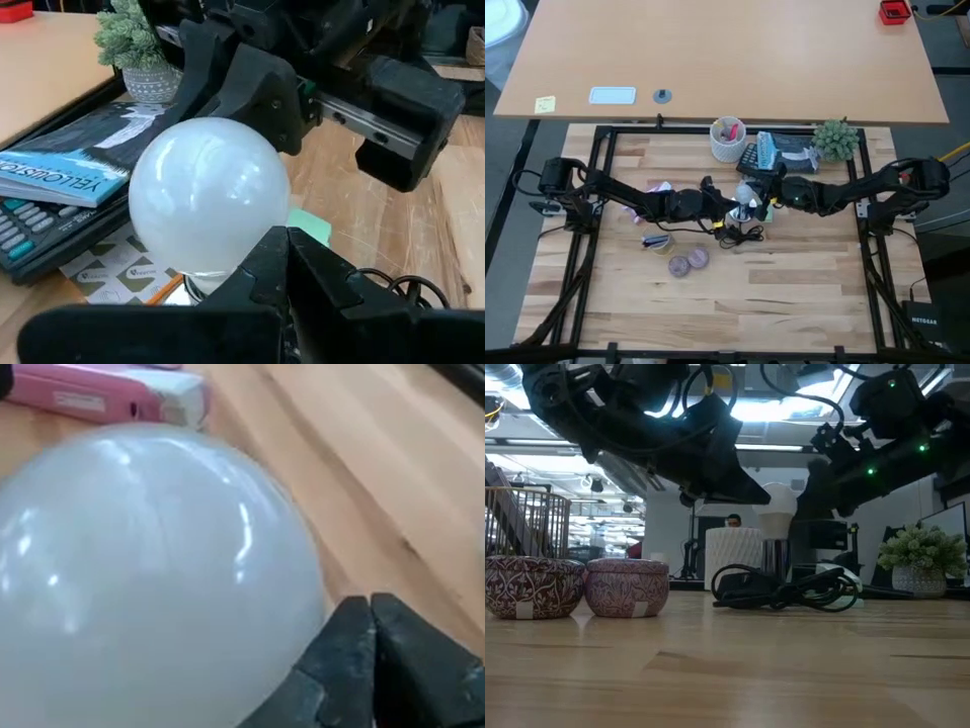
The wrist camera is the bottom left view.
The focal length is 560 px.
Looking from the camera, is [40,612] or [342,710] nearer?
[342,710]

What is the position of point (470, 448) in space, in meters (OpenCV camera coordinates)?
(0.156, -0.067, 0.365)

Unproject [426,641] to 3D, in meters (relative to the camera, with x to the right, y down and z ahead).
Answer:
(0.027, 0.014, 0.081)

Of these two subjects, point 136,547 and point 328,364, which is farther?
point 328,364

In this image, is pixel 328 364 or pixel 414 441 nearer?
pixel 414 441

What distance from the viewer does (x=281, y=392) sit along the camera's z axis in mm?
417

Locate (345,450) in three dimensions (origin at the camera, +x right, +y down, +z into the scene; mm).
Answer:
(68, -63, 360)

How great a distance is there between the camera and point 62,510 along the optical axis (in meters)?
0.098

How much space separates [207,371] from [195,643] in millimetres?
374

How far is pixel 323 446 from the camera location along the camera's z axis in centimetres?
36.1

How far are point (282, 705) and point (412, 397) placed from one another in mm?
396

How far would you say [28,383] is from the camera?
0.375 metres

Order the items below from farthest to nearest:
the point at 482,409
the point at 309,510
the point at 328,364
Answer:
the point at 328,364, the point at 482,409, the point at 309,510

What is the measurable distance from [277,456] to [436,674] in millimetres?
290

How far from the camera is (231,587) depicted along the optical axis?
98mm

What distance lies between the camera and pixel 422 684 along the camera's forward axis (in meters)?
0.069

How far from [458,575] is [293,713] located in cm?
23.5

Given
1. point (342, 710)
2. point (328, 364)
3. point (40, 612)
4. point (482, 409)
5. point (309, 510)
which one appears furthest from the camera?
point (328, 364)

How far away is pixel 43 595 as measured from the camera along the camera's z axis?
0.092m

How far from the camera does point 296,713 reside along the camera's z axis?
0.064 meters

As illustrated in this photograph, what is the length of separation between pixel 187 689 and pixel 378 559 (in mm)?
204

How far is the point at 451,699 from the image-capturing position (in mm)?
64
